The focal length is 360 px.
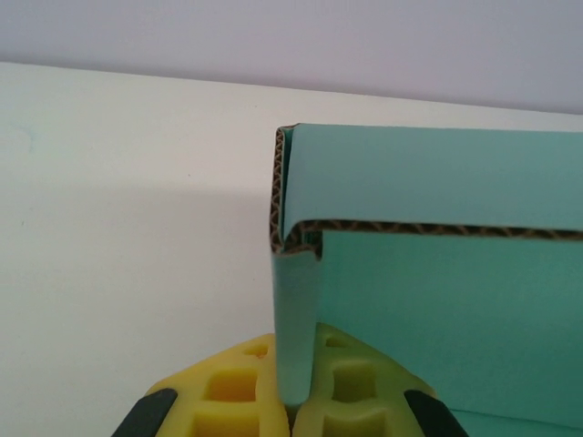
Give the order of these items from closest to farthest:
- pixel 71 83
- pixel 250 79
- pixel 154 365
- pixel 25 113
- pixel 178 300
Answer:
pixel 154 365 < pixel 178 300 < pixel 25 113 < pixel 71 83 < pixel 250 79

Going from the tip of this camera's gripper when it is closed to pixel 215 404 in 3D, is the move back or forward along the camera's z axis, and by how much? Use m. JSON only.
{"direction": "back", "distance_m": 0.033}

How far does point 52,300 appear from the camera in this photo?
233 millimetres

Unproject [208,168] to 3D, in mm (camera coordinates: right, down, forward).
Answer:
(-76, -47, 337)

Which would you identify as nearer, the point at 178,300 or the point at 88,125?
the point at 178,300

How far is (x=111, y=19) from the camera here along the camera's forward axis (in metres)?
0.41

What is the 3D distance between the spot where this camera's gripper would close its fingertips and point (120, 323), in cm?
18.0

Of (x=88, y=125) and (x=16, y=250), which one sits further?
(x=88, y=125)

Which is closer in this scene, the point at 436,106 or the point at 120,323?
the point at 120,323

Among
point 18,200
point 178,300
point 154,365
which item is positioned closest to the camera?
point 154,365

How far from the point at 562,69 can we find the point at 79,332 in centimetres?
60.1

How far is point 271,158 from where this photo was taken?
0.36 meters

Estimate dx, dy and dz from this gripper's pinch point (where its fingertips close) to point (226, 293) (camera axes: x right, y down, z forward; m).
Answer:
(-0.046, 0.019, 0.163)

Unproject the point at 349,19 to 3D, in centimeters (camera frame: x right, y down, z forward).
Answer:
(7.0, -22.8, 40.7)

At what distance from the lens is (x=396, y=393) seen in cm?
6.2

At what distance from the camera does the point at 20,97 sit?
1.197ft

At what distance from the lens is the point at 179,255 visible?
0.888 ft

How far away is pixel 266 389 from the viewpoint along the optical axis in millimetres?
66

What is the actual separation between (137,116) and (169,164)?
0.274 ft

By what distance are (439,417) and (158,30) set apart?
0.47 metres

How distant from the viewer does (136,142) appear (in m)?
0.35

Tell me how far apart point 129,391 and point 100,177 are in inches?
7.32

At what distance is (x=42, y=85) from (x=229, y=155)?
226 mm

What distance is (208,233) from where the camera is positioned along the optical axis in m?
0.29

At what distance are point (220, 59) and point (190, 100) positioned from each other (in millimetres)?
79

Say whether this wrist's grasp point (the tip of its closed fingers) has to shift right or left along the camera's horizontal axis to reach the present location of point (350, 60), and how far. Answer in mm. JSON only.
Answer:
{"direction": "right", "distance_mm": 76}

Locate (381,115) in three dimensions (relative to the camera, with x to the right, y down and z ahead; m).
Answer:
(0.117, -0.130, 0.448)
